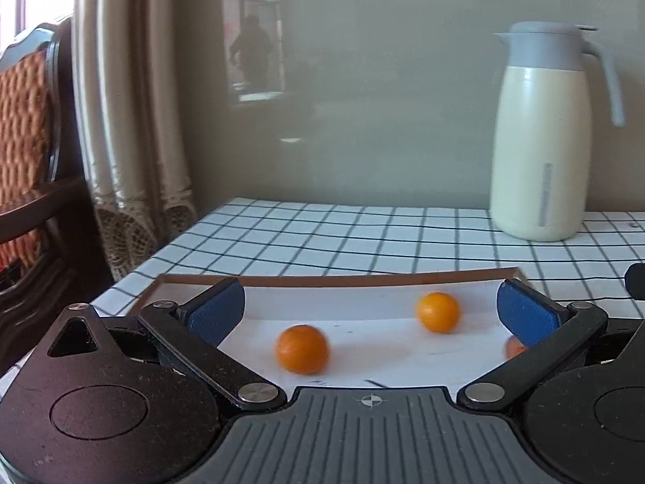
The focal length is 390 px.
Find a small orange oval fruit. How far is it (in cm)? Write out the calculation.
Pixel: (436, 310)
Opposite edges: (415, 312), (459, 312)
Span in pixels = 459 - 415 = 44 px
Physical span: about 3.6 cm
Distance from the camera = focal length * physical span / span in pixels = 390 * 3.6 / 44 = 31.9 cm
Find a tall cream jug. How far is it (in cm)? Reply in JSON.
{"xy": [542, 121], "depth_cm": 41.4}
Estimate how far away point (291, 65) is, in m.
0.590
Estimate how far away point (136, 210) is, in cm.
56.3
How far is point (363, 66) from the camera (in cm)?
56.9
